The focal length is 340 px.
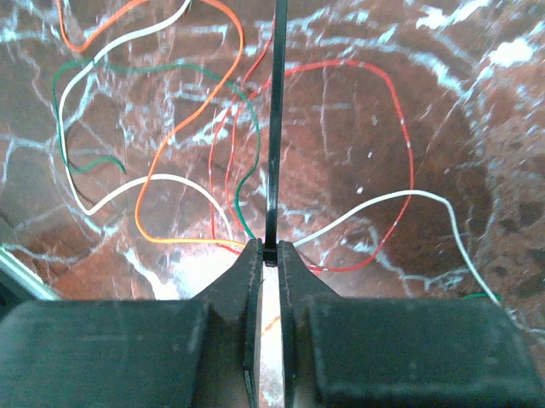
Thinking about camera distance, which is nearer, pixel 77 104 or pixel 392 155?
pixel 392 155

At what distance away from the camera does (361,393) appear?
0.093 ft

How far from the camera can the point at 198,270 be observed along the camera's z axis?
0.256 m

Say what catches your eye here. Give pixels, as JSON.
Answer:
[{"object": "wires", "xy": [137, 205]}, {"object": "black zip tie", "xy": [274, 127]}]

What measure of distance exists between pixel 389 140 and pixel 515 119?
2.89 inches

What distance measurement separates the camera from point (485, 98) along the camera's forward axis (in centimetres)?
20.5

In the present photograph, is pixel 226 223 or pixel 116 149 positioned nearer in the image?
pixel 226 223

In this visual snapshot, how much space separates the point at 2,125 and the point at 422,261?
392 millimetres

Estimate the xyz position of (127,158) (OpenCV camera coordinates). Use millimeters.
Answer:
(-123, -40, 278)

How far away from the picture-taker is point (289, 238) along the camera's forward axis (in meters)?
0.237

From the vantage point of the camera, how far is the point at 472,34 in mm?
208

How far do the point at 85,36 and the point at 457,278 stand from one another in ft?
1.166

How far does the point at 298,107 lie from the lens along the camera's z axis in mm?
238

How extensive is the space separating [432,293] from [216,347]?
0.208 metres

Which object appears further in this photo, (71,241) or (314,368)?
(71,241)

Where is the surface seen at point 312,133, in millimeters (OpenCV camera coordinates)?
(26, -51, 235)

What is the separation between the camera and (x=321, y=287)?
9.0cm

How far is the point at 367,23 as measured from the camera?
22.6 cm
